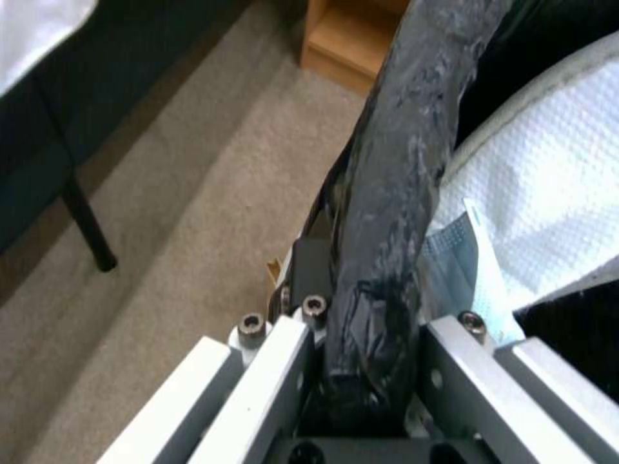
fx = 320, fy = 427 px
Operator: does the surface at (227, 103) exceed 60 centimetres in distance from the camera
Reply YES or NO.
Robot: YES
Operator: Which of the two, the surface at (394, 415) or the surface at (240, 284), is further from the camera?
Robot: the surface at (240, 284)
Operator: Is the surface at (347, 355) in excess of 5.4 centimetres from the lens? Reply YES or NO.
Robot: YES
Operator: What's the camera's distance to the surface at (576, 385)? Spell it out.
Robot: seven centimetres
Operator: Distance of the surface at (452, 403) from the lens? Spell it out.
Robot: eight centimetres
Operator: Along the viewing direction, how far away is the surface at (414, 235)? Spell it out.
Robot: eight centimetres
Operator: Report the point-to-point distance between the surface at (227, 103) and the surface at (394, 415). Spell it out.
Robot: seventy-six centimetres
